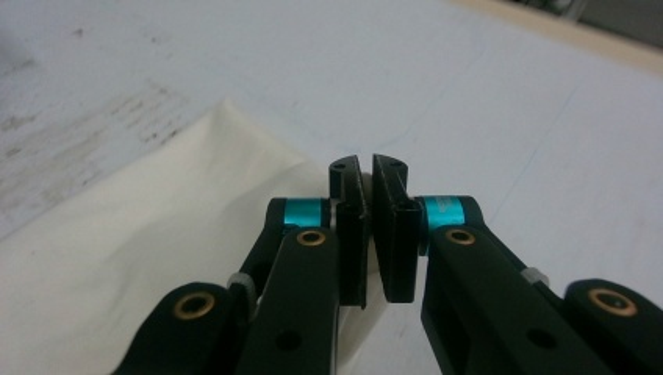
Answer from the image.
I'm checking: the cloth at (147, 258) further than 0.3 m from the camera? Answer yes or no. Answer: no
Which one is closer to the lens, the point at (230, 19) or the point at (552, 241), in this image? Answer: the point at (552, 241)
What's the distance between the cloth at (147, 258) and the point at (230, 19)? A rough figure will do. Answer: 0.23 m
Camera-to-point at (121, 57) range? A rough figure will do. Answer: 0.28 m
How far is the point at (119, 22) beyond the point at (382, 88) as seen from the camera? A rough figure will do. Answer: 0.07 m
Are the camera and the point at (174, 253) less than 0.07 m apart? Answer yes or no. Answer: no
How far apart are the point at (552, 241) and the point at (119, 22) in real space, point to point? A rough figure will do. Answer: 0.39 m
